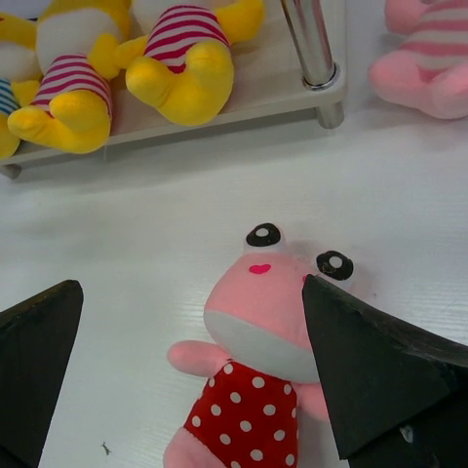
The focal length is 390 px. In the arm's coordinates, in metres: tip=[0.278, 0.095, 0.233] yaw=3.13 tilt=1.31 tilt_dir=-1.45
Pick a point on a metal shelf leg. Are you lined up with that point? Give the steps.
Metal shelf leg: pixel (303, 14)
Spot straight below the gripper: (280, 332)
Gap right in the image ~ 0.052 m
Gap up in the image ~ 0.196 m
Image right, in the arm's axes = (cos(yaw), sin(yaw)) = (cos(3.13), sin(3.13)) = (-1.000, 0.012)
Image up, in the arm's axes = (-sin(yaw), cos(yaw)) = (-0.012, -1.000)
Move = gap right * image right + gap up * image up = 0.052 * (-1.000, 0.012) + 0.196 * (-0.012, -1.000) = (-0.054, -0.195) m
Goal = tip + move = (0.278, 0.095) + (-0.054, -0.195) = (0.224, -0.100) m
Distance to move = sqrt((-0.054)**2 + (-0.195)**2) = 0.202 m
Lined up (within 0.02 m)? 0.202 >= 0.02, so no
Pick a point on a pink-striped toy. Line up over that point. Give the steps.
Pink-striped toy: pixel (447, 70)
Spot straight below the gripper: (280, 332)
Gap right in the image ~ 0.137 m
Gap up in the image ~ 0.179 m
Image right, in the arm's axes = (cos(yaw), sin(yaw)) = (cos(3.13), sin(3.13)) = (-1.000, 0.012)
Image up, in the arm's axes = (-sin(yaw), cos(yaw)) = (-0.012, -1.000)
Move = gap right * image right + gap up * image up = 0.137 * (-1.000, 0.012) + 0.179 * (-0.012, -1.000) = (-0.139, -0.177) m
Goal = tip + move = (0.278, 0.095) + (-0.139, -0.177) = (0.139, -0.082) m
Distance to move = sqrt((-0.139)**2 + (-0.177)**2) = 0.225 m
Lined up to begin with (within 0.02 m)? 0.225 >= 0.02, so no
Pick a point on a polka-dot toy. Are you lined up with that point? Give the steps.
Polka-dot toy: pixel (243, 418)
Spot straight below the gripper: (280, 332)
Gap right in the image ~ -0.037 m
Gap up in the image ~ -0.052 m
Image right, in the arm's axes = (cos(yaw), sin(yaw)) = (cos(3.13), sin(3.13)) = (-1.000, 0.012)
Image up, in the arm's axes = (-sin(yaw), cos(yaw)) = (-0.012, -1.000)
Move = gap right * image right + gap up * image up = -0.037 * (-1.000, 0.012) + (-0.052) * (-0.012, -1.000) = (0.038, 0.052) m
Goal = tip + move = (0.278, 0.095) + (0.038, 0.052) = (0.316, 0.147) m
Distance to move = sqrt(0.038**2 + 0.052**2) = 0.064 m
Lined up (within 0.02 m)? 0.064 >= 0.02, so no
